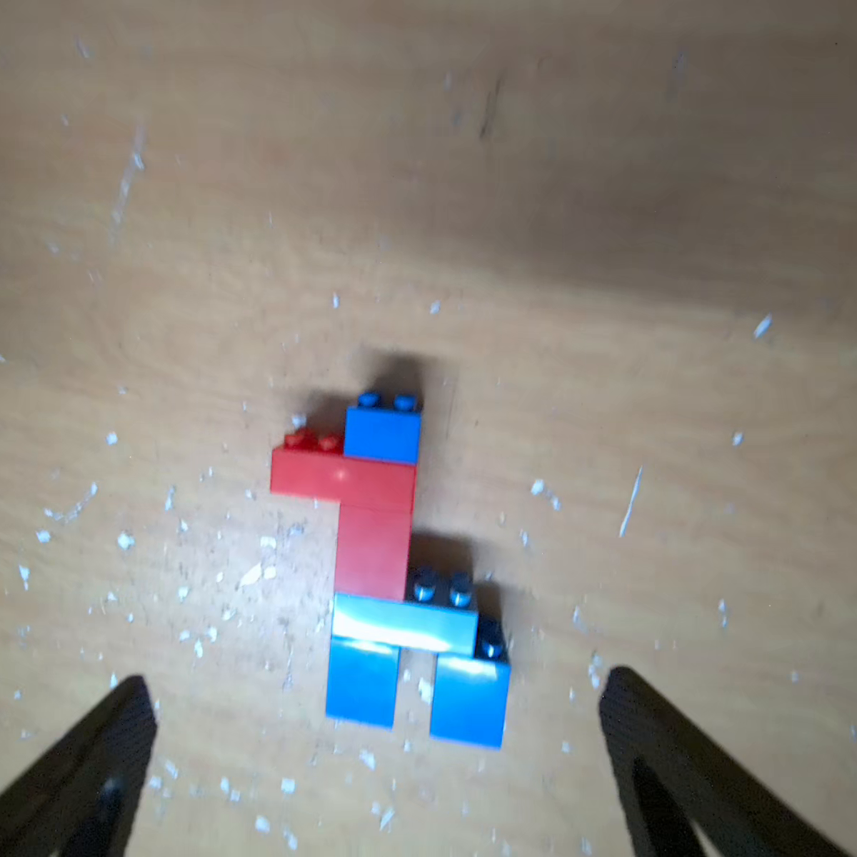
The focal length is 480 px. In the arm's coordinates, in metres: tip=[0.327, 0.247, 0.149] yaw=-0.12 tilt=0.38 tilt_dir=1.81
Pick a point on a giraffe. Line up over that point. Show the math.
Giraffe: at (384, 565)
Spot straight below the gripper: (403, 529)
Gap right in the picture ≈ -0.007 m
Gap up in the picture ≈ -0.015 m
Picture right, in the arm's axes = (cos(yaw), sin(yaw)) = (cos(-0.12), sin(-0.12)) = (0.993, -0.120)
Picture up, in the arm's axes = (-sin(yaw), cos(yaw)) = (0.120, 0.993)
Move = gap right · picture right + gap up · picture up = -0.007 · (0.993, -0.120) + (-0.015) · (0.120, 0.993) = (-0.009, -0.014) m
Goal = tip + move = (0.327, 0.247) + (-0.009, -0.014) = (0.318, 0.233) m
Distance to move = √((-0.009)² + (-0.014)²) = 0.017 m
Already lined up (within 0.02 m)? 0.017 < 0.02, so yes
